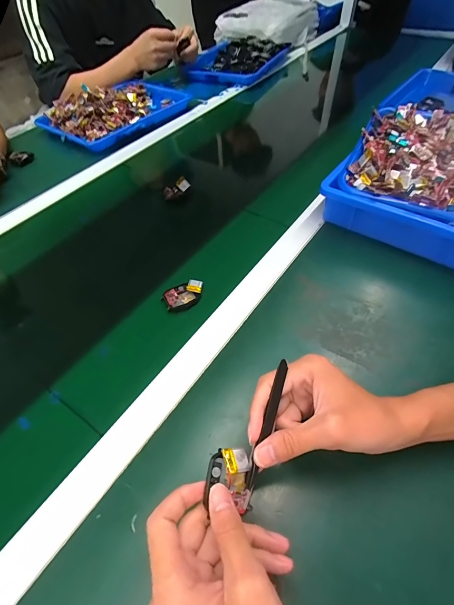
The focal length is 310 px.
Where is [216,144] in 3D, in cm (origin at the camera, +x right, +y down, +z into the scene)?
(-6.7, -101.0, 208.4)

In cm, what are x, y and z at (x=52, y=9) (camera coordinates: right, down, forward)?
(-46.1, -77.0, 87.6)

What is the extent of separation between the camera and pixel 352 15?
128.9 centimetres

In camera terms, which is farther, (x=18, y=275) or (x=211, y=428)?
(x=18, y=275)

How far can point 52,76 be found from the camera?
0.868 meters

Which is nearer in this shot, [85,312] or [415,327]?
[415,327]

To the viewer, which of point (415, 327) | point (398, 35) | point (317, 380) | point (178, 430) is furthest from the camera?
point (398, 35)

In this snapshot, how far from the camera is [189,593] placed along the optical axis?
170mm

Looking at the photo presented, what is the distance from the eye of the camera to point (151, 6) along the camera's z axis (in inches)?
42.94

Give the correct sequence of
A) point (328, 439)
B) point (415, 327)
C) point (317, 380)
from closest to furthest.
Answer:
point (328, 439) < point (317, 380) < point (415, 327)

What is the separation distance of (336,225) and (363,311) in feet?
0.580

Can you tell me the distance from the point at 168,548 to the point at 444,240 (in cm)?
46.6

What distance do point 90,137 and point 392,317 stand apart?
715 mm

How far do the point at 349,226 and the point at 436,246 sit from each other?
123 millimetres

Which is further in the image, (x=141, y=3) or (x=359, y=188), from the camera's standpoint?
(x=141, y=3)

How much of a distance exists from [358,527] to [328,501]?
30 millimetres

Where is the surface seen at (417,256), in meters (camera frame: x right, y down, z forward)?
(0.282, -0.066, 0.467)

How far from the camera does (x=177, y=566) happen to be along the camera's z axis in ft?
0.594

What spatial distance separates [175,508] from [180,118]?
85.1cm

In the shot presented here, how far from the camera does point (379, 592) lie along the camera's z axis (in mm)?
236

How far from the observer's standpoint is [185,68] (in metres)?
0.966

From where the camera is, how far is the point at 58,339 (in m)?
1.182

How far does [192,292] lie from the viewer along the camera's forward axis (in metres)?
0.428
